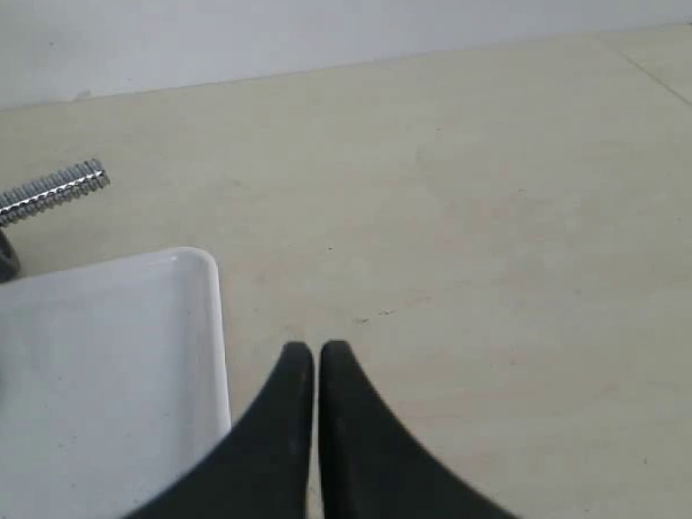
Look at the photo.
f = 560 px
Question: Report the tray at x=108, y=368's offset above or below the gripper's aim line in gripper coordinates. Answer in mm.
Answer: You'd move 123 mm down.

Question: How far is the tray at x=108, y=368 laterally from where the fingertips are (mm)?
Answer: Roughly 125 mm to the left.

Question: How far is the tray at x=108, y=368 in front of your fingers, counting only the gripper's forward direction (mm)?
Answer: 188 mm ahead.

